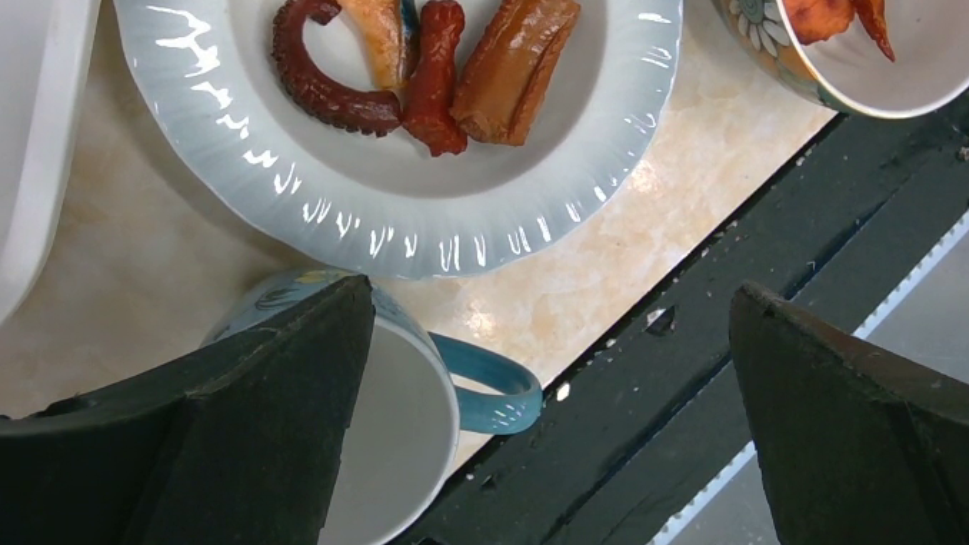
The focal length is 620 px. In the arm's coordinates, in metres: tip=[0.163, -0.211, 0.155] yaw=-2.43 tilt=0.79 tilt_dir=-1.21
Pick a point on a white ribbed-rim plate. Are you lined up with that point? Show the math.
White ribbed-rim plate: at (389, 210)
Where the gripper would land if it went straight down: (454, 230)
Error right in the picture ≈ -0.025 m
Error up in the picture ≈ 0.009 m
Picture right, in the arm's axes = (cos(yaw), sin(yaw)) = (cos(-2.43), sin(-2.43)) = (-0.757, -0.653)
Picture up, in the arm's axes = (-sin(yaw), cos(yaw)) = (0.653, -0.757)
Move = error right × picture right + error up × picture up = -0.025 × (-0.757, -0.653) + 0.009 × (0.653, -0.757) = (0.025, 0.010) m
New position = tip + move = (0.163, -0.211) + (0.025, 0.010) = (0.188, -0.201) m
Length of the move = √(0.025² + 0.010²) = 0.027 m
Lined up (within 0.02 m)? 0.027 ≥ 0.02, so no
